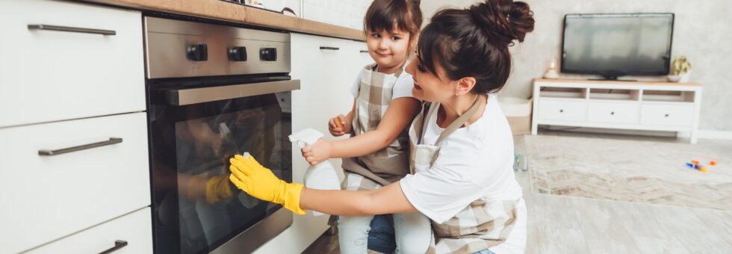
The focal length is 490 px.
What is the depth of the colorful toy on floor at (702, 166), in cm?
330.2
